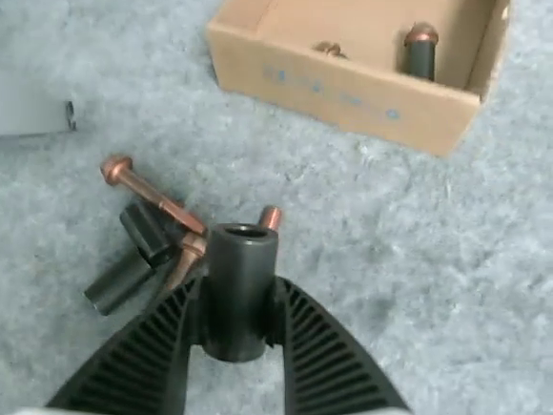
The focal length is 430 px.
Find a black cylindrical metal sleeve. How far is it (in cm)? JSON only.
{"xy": [238, 283], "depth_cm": 11.7}
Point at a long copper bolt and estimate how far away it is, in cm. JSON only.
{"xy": [117, 167], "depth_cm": 25.0}
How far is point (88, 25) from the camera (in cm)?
32.1
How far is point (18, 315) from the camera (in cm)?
22.9
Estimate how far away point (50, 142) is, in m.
0.28
